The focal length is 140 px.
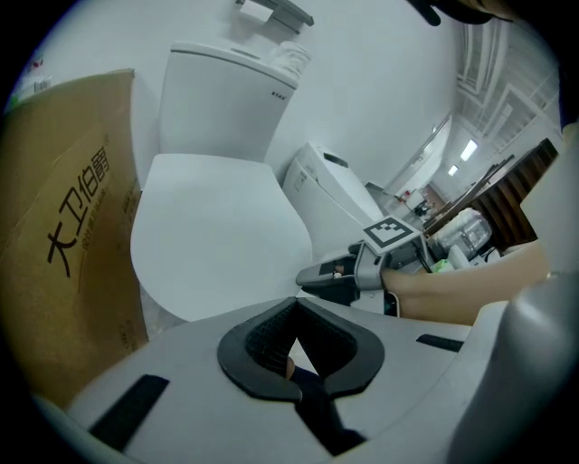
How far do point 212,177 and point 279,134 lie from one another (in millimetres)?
566

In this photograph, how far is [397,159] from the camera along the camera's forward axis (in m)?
1.53

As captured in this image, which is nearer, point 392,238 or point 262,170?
point 392,238

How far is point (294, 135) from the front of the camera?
714 mm

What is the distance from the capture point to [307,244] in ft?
1.09

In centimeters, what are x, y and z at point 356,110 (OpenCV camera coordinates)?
(43.1, -82.2, 70.3)

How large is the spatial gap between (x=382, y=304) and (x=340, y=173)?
709 mm

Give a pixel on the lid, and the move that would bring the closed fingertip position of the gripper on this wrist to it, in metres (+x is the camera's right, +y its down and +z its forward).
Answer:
(213,236), offset (-0.152, -0.043, 0.116)

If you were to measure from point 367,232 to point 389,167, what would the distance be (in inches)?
83.58

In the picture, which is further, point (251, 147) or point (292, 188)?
point (292, 188)

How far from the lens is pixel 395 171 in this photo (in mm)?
1862

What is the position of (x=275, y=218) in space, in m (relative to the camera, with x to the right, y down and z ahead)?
(-0.043, -0.029, 0.328)

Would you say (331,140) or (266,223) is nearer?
(266,223)

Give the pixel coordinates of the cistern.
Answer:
[218,101]

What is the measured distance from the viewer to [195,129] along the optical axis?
27.1cm

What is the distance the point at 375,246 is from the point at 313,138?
88.7 cm

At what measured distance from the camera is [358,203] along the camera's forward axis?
23.37 inches

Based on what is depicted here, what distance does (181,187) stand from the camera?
9.56 inches

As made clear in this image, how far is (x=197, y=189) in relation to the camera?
259 mm
